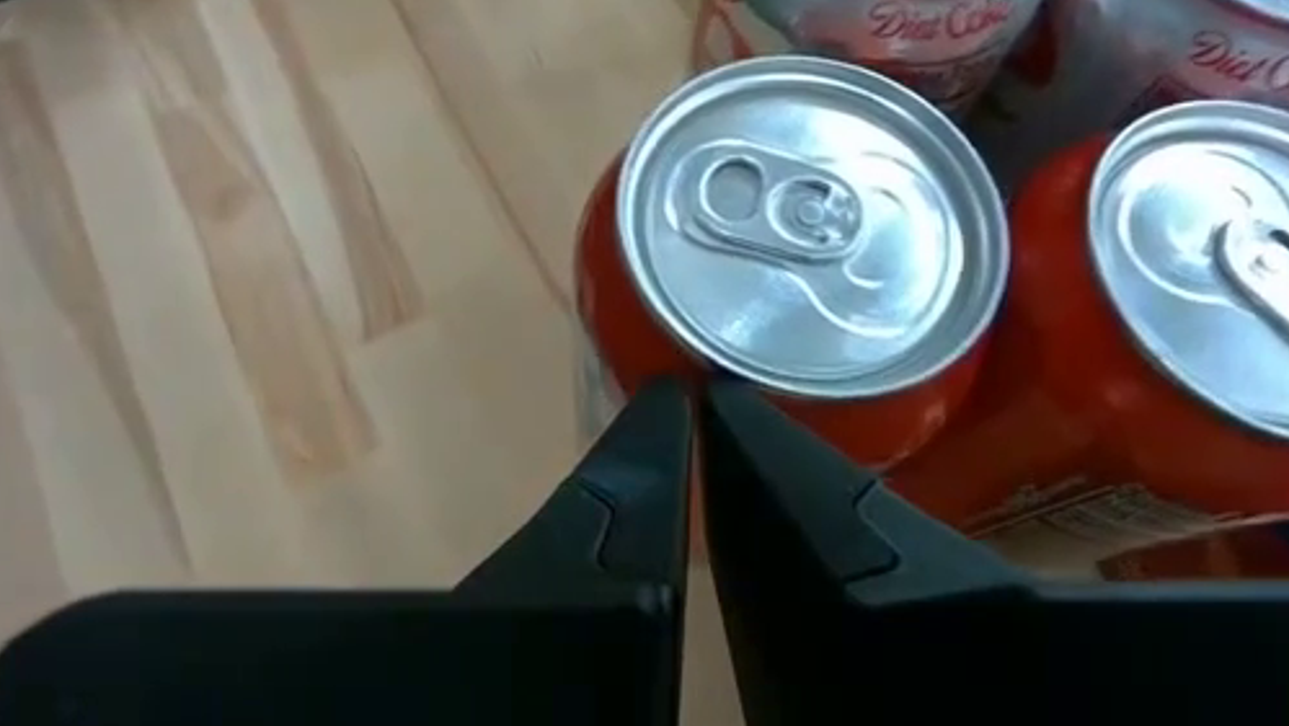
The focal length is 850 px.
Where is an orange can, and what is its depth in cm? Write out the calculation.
Position in the image: (794, 233)
Endpoints: (578, 235), (1002, 277)
Apparent size = √((1002 − 578)² + (277 − 235)²) = 426 px
Actual size ≈ 6.1 cm
Distance = focal length × actual size ÷ apparent size = 850 × 6.1 ÷ 426 = 12.2 cm
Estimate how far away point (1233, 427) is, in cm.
11.0
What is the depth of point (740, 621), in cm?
8.5
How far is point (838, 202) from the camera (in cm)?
12.0
